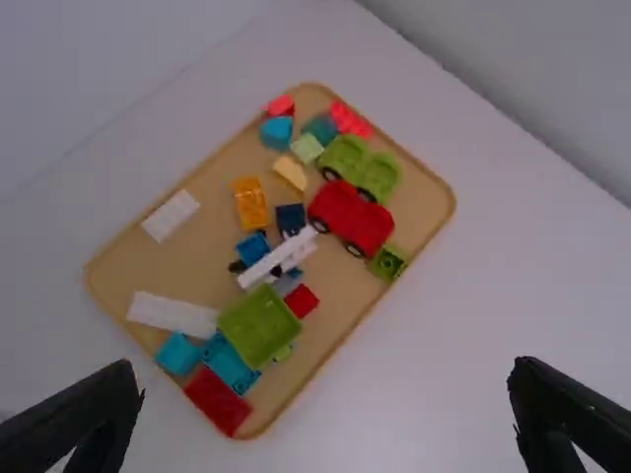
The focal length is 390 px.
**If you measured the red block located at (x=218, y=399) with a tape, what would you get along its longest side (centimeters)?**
6.4

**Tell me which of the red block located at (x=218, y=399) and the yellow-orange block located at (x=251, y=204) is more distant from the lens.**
yellow-orange block

